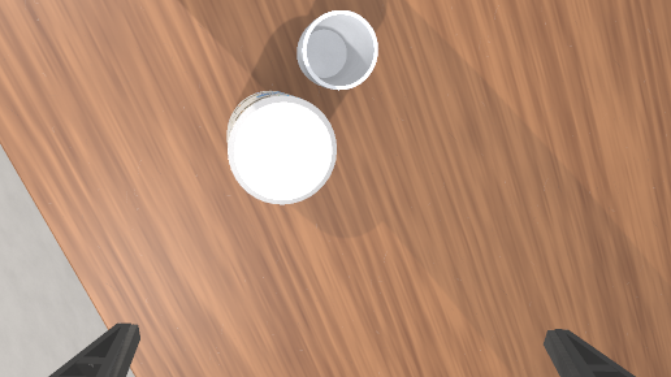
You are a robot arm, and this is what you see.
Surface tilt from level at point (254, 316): 0 degrees
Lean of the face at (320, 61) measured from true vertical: 90 degrees
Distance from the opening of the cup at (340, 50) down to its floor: 7cm
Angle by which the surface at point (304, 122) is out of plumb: 90 degrees
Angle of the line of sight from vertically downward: 17 degrees
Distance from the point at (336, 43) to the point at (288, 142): 14cm
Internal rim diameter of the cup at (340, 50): 5cm
